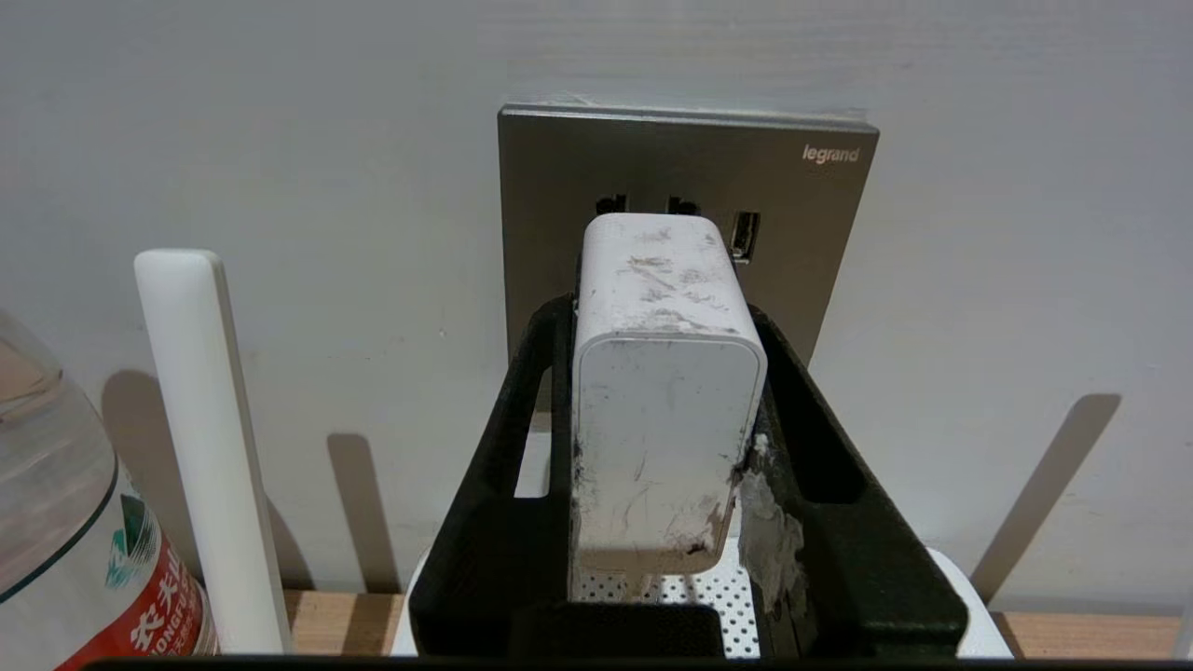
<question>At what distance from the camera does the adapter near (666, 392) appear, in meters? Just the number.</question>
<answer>0.098</answer>
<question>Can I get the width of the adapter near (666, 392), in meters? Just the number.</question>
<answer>0.031</answer>
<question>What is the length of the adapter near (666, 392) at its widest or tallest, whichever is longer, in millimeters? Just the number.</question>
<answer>72</answer>
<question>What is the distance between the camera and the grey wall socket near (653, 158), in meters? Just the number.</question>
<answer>0.140</answer>
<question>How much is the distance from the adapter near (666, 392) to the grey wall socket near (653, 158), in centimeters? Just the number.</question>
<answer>6.6</answer>
